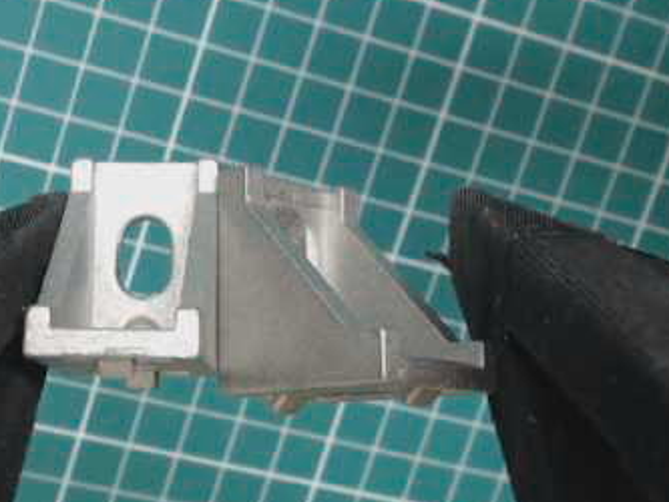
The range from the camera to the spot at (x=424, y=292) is 264mm.
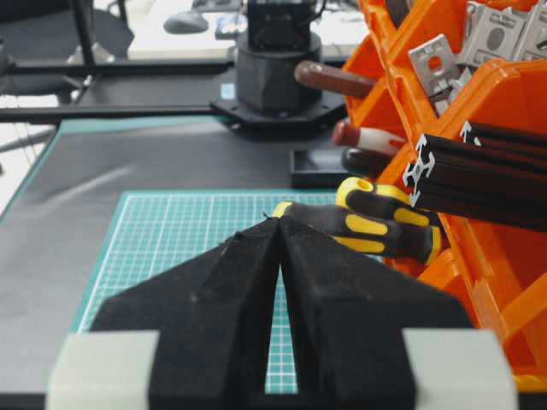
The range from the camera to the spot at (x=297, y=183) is 639mm.
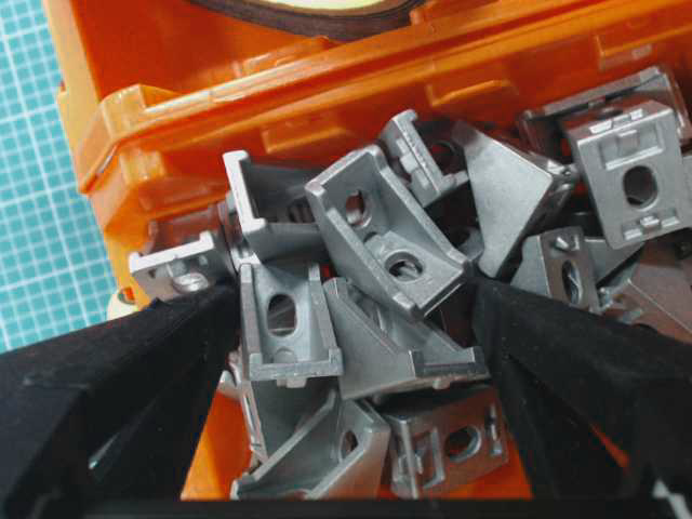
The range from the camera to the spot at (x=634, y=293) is 164mm.
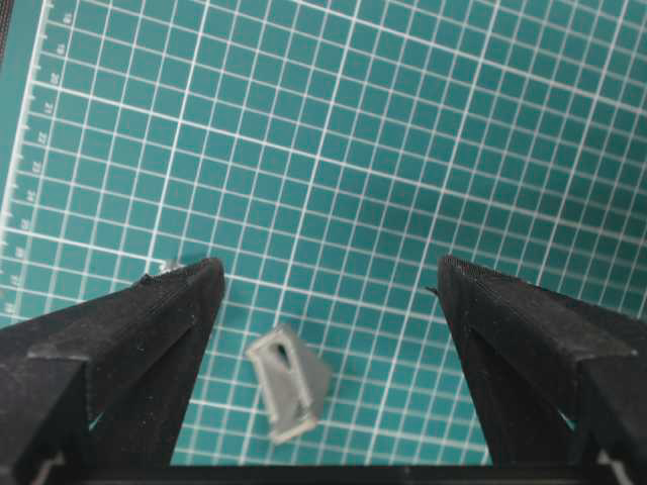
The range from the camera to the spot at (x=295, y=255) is 244mm.
